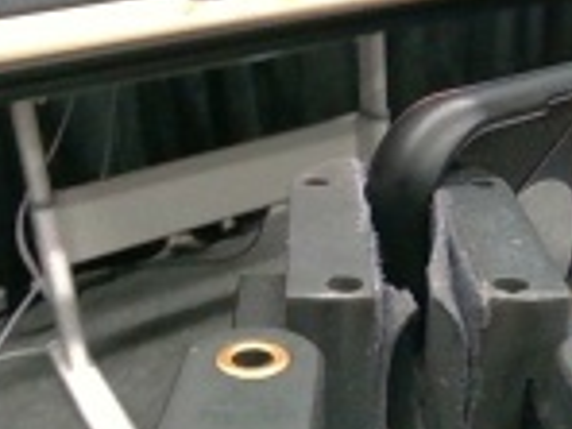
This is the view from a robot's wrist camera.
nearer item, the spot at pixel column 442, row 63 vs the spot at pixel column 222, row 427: The spot at pixel column 222, row 427
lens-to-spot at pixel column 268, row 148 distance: 1.8 meters
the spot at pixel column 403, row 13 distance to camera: 1.2 meters
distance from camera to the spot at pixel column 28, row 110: 1.5 meters
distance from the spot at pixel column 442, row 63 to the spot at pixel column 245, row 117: 0.7 meters
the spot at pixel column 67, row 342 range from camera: 1.7 meters
